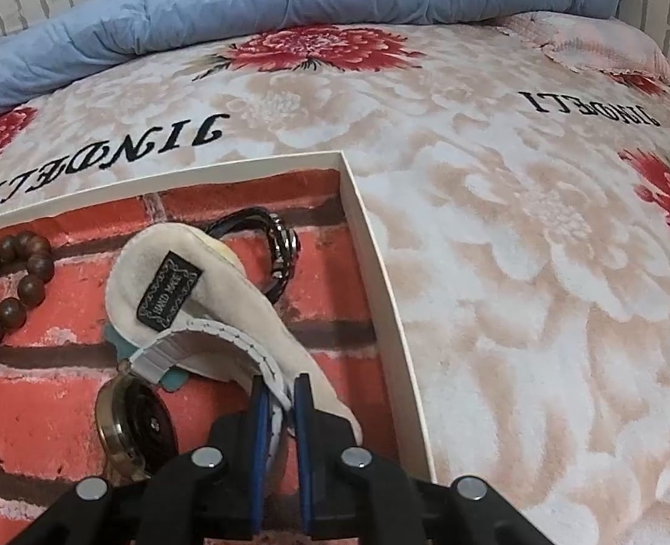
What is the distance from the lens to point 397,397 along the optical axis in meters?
0.138

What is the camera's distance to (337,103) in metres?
0.299

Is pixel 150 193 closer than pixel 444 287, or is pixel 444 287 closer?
pixel 444 287

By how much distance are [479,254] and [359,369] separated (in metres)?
0.091

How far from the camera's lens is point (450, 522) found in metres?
0.063

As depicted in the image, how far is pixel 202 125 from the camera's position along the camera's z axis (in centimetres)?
30.7

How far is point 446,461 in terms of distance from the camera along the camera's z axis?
128 millimetres

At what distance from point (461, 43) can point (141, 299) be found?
0.578 m

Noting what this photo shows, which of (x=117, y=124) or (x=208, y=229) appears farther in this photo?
(x=117, y=124)

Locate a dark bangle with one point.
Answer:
(278, 246)

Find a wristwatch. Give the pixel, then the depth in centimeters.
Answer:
(138, 420), 10.3 centimeters

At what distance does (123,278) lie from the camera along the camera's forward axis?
0.414 ft

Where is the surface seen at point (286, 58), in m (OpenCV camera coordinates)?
(-0.051, -0.269, 0.414)

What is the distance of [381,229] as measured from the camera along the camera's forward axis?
209 mm

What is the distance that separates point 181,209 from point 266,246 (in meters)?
0.064

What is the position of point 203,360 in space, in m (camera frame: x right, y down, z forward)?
(-0.047, 0.032, 0.128)

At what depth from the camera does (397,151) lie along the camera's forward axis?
25.3 cm

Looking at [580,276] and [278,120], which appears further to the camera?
[278,120]

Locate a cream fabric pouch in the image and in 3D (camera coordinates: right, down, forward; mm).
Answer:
[211, 301], at (-42, 10, 122)

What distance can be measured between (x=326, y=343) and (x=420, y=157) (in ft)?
0.496
